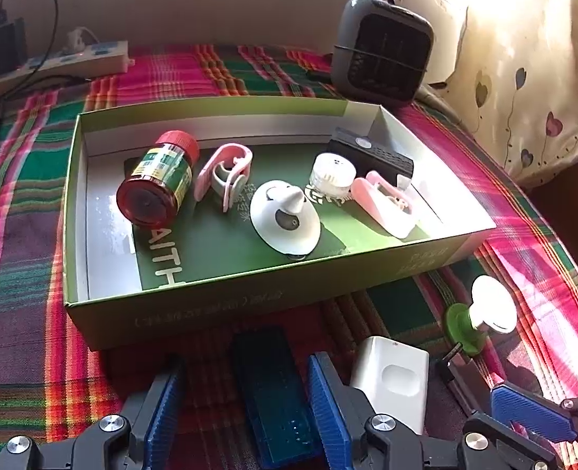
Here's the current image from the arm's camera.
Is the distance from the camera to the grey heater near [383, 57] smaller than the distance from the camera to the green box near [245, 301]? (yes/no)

no

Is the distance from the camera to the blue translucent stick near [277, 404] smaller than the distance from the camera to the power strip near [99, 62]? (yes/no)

yes

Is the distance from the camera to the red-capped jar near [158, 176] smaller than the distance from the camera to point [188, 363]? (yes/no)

no

